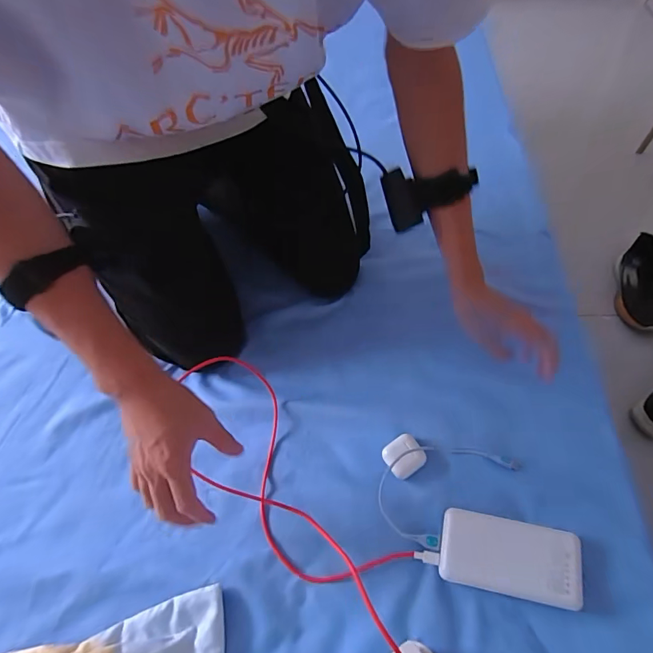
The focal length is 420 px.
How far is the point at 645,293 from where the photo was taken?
0.987 m

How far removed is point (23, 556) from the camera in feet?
1.706

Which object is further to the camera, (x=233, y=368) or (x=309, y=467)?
(x=233, y=368)

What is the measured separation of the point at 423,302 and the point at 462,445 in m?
0.250

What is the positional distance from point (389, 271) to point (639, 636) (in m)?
0.555

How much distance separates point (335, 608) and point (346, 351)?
32.4cm

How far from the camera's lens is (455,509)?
45.0cm

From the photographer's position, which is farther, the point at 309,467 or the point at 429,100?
the point at 309,467

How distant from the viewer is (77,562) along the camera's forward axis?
50.3 cm

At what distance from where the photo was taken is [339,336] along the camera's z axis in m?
0.659

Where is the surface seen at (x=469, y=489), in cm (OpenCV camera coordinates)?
(16.7, 18.6, 46.6)

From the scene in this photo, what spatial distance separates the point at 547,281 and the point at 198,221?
1.712 feet

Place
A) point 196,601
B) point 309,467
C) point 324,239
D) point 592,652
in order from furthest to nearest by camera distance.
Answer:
1. point 324,239
2. point 309,467
3. point 196,601
4. point 592,652

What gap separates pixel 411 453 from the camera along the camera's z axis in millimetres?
489

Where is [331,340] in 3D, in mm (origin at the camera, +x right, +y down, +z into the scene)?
(12, 20, 654)

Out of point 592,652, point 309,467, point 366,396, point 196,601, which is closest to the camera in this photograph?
point 592,652

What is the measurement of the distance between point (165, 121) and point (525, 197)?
2.022ft

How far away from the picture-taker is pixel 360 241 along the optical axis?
658 millimetres

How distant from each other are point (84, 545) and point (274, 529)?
0.706ft

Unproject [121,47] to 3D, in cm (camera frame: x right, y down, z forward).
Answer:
(-12.1, -17.0, 26.7)

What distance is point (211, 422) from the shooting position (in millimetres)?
454

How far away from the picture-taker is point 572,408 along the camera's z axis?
474mm

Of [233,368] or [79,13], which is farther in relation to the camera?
[233,368]
